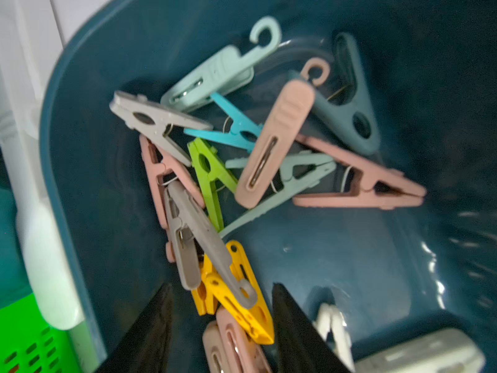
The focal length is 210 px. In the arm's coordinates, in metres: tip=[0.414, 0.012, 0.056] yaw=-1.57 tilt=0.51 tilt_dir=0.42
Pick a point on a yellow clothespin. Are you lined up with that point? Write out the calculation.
Yellow clothespin: at (262, 324)
Going straight down, the gripper lands at: (226, 288)
Gap right in the picture ~ 0.017 m
Gap up in the picture ~ -0.023 m
Picture right, in the arm's axes = (cos(yaw), sin(yaw)) = (cos(-1.57), sin(-1.57)) = (0.001, -1.000)
Picture up, in the arm's axes = (-sin(yaw), cos(yaw)) = (1.000, 0.001)
Move = gap right * picture right + gap up * picture up = 0.017 * (0.001, -1.000) + (-0.023) * (1.000, 0.001) = (-0.023, -0.017) m
Target = tip + move = (0.414, 0.012) + (-0.023, -0.017) = (0.391, -0.005) m
Distance to move = sqrt((-0.023)**2 + (-0.017)**2) = 0.029 m
Lined up (within 0.02 m)? 0.029 >= 0.02, so no
